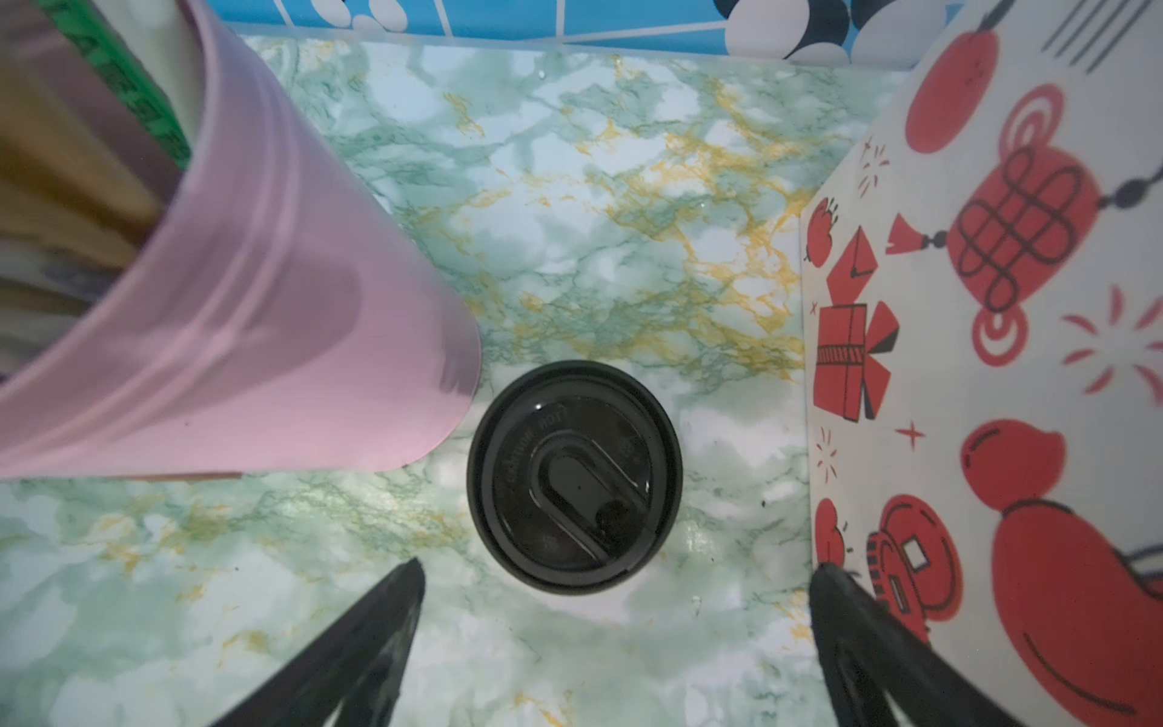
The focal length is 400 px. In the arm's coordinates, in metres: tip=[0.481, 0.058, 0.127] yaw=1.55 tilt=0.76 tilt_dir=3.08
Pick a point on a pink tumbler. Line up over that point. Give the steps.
Pink tumbler: pixel (251, 303)
Spot straight below the gripper: (599, 550)
Gap right in the image ≈ -0.074 m
Gap up in the image ≈ 0.053 m
Image right, in the arm's axes = (cos(yaw), sin(yaw)) = (cos(1.55), sin(1.55)) = (0.021, 1.000)
Image up, in the arm's axes = (-sin(yaw), cos(yaw)) = (-1.000, 0.021)
Move = gap right × image right + gap up × image up = -0.074 × (0.021, 1.000) + 0.053 × (-1.000, 0.021) = (-0.055, -0.073) m
Goal = tip + move = (0.481, 0.058) + (-0.055, -0.073) = (0.426, -0.015) m
Distance to move = √((-0.055)² + (-0.073)²) = 0.091 m
Already lined up (within 0.02 m)? 0.091 ≥ 0.02, so no
